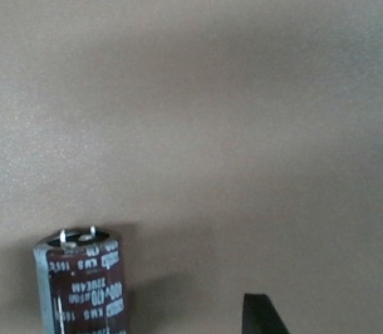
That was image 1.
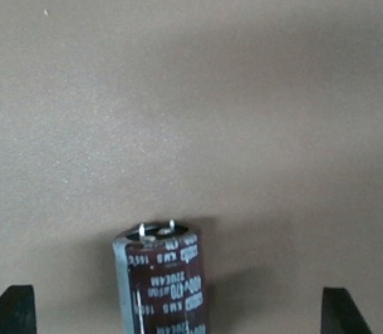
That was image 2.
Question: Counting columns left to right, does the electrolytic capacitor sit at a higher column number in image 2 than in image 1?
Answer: yes

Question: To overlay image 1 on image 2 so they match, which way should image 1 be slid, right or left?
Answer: right

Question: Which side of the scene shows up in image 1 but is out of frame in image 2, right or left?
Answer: right

